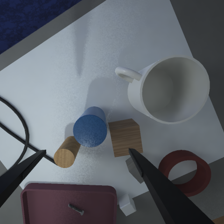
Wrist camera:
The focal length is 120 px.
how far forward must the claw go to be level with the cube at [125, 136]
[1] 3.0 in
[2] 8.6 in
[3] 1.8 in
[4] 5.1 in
[1]
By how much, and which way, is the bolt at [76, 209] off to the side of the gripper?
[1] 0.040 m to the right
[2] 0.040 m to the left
[2]
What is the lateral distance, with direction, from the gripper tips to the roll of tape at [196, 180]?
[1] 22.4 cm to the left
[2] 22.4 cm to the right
[2]
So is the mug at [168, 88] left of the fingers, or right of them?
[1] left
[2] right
[2]
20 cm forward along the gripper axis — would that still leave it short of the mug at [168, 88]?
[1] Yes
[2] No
[2]
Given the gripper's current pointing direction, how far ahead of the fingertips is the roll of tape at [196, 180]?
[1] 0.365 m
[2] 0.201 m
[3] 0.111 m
[3]
